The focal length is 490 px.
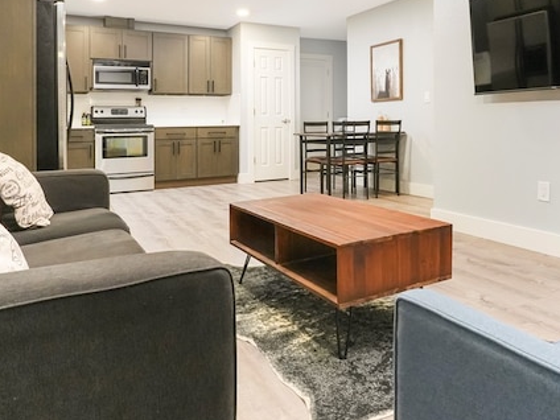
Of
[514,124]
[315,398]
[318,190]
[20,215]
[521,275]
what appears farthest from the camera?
[318,190]

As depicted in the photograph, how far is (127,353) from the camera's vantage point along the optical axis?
2.69 feet

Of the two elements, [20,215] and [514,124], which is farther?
[514,124]

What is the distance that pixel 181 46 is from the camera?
278 inches

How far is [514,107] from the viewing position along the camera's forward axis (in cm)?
343

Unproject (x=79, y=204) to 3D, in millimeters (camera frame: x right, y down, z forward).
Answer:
(-1041, -33, 2543)

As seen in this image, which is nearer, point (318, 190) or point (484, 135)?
point (484, 135)

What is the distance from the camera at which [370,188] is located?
21.6ft

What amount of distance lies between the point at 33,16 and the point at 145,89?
3783 mm

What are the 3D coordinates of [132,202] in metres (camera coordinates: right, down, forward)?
(-1.69, -0.09, 5.61)

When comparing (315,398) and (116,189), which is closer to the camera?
(315,398)

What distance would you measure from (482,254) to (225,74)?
5243mm

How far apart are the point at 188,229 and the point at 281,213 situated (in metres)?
1.93

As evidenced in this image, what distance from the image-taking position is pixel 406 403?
2.81 feet

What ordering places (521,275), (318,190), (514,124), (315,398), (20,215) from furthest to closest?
(318,190) → (514,124) → (521,275) → (20,215) → (315,398)

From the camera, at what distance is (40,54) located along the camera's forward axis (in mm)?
3372

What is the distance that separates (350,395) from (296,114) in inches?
258

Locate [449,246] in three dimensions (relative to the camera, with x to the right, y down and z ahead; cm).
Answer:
(70, 15, 200)

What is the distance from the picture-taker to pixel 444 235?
1.99m

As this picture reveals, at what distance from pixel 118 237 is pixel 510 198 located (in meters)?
2.82

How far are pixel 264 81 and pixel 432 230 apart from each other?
5891mm

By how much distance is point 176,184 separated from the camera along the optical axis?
7.03 metres

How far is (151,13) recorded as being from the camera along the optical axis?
21.4 ft
